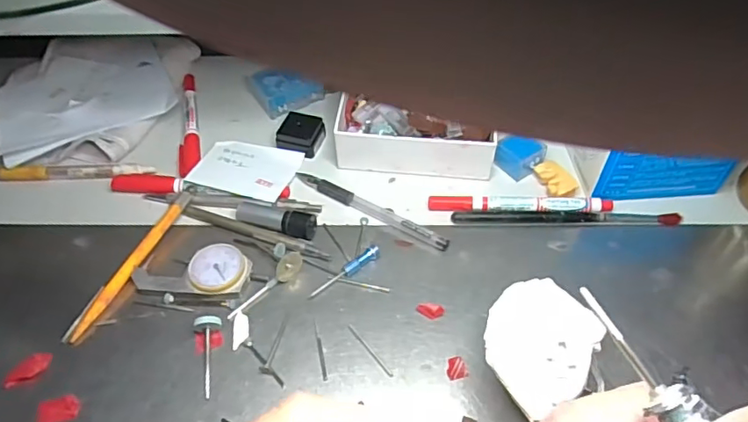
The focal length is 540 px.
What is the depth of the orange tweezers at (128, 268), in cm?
37.5
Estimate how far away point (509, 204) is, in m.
0.405
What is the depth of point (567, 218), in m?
0.400
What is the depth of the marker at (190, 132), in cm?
47.4
